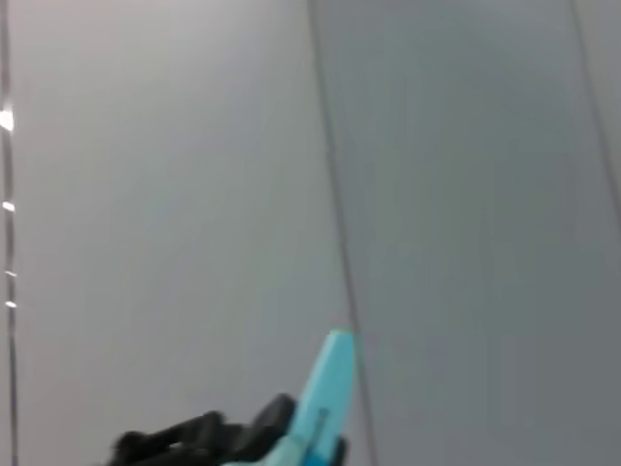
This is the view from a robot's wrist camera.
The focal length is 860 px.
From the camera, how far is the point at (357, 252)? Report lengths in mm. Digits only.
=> 993
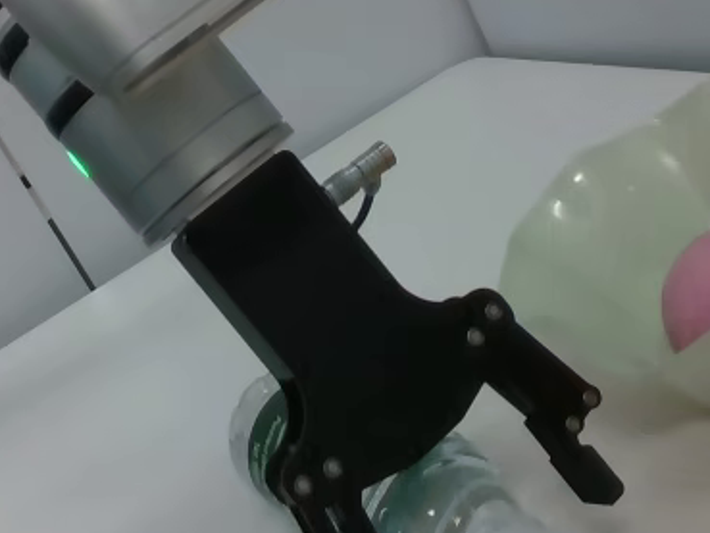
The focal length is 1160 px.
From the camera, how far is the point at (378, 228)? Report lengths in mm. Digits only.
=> 722
